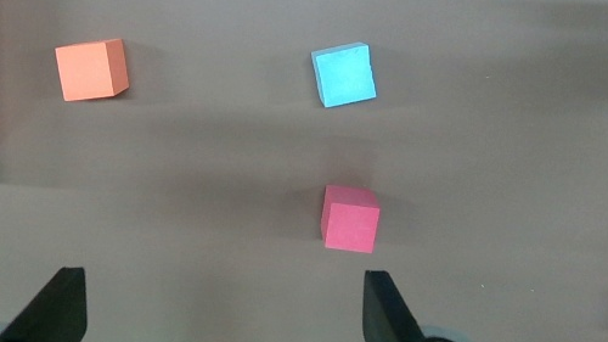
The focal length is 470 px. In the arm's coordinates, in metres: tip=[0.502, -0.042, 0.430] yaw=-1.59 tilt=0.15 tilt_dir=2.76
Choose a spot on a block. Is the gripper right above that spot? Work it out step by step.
Block: pixel (343, 67)
Going straight down, the gripper lands at: (266, 74)
Gap right in the picture ≈ 0.087 m
Gap up in the picture ≈ 0.018 m
Picture right, in the arm's axes = (cos(yaw), sin(yaw)) = (cos(-1.59), sin(-1.59)) = (-0.019, -1.000)
Picture up, in the arm's axes = (-sin(yaw), cos(yaw)) = (1.000, -0.019)
Move = gap right × picture right + gap up × picture up = 0.087 × (-0.019, -1.000) + 0.018 × (1.000, -0.019) = (0.016, -0.087) m
Goal = tip + move = (0.502, -0.042) + (0.016, -0.087) = (0.518, -0.129) m
Length of the move = √(0.016² + (-0.087)²) = 0.088 m
Lined up (within 0.02 m)? 0.088 ≥ 0.02, so no
